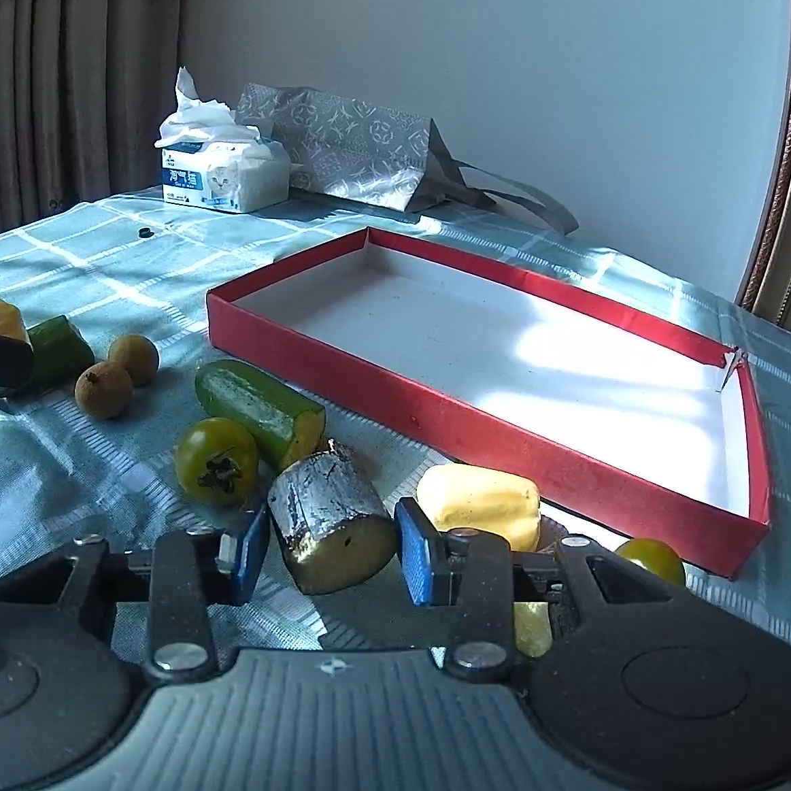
Input: If the two objects were actually the same size, which would look smaller in the image, the cut cucumber or the grey-barked stub?
Output: the cut cucumber
Input: If an ultrasonic sensor beside the lens pinged both, which echo would return last: the grey-barked stub or the green round fruit at (x=217, y=460)?
Output: the green round fruit
